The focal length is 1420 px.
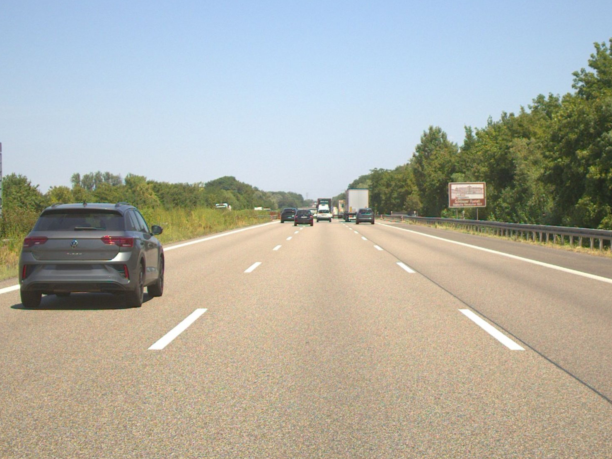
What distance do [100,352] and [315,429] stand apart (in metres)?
5.38

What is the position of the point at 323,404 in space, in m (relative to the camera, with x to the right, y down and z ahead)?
(0.13, 1.34, 10.91)

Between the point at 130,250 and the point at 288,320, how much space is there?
232 cm

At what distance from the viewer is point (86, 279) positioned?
1854 centimetres

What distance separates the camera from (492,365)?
13482 mm

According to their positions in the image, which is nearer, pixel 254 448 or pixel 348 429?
pixel 254 448

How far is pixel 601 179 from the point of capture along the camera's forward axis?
2600 inches

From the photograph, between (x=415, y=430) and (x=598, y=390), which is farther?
(x=598, y=390)

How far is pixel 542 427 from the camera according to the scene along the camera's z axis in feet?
32.2

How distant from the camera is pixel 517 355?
1438cm

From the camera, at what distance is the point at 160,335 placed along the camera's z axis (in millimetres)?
16571

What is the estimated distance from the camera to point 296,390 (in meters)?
11.7

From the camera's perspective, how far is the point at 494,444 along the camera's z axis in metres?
9.18

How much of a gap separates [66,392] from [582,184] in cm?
6371

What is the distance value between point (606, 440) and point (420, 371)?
3.95 m

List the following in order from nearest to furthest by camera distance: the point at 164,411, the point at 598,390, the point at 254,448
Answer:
the point at 254,448 → the point at 164,411 → the point at 598,390

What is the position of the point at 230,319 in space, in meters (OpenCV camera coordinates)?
(-1.00, 1.18, 18.83)

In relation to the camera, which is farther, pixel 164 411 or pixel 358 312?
pixel 358 312

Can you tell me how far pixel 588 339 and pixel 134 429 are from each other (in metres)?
7.74

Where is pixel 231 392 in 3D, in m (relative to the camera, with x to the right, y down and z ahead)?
(-0.61, 1.33, 11.68)

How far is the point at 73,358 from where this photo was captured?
46.3ft

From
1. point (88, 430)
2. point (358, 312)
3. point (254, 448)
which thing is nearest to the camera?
point (254, 448)

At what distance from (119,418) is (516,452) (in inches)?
118
